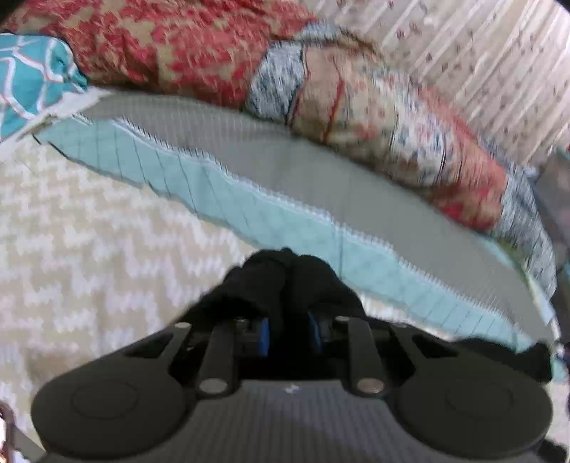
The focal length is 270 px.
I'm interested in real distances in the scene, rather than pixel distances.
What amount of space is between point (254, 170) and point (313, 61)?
31.4 centimetres

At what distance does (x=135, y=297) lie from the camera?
162 mm

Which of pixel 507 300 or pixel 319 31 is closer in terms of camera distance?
pixel 507 300

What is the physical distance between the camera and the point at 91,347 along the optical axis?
0.124m

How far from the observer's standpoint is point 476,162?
1.505 ft

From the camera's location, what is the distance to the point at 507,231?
1.816 feet

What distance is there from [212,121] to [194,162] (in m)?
0.104

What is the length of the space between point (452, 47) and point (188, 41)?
3.394 ft

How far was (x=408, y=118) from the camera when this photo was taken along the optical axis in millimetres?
438

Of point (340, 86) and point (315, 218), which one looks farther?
point (340, 86)

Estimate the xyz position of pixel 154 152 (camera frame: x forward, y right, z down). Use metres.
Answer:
(0.272, -0.162, -0.112)

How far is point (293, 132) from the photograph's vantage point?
42.5cm

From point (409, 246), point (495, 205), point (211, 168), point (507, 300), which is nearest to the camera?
point (211, 168)

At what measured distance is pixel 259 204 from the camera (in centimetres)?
29.6

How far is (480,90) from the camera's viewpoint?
2.638 ft

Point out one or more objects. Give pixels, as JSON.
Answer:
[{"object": "teal pillow", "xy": [29, 82]}]

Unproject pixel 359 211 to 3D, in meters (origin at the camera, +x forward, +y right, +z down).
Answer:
(0.374, 0.099, -0.053)
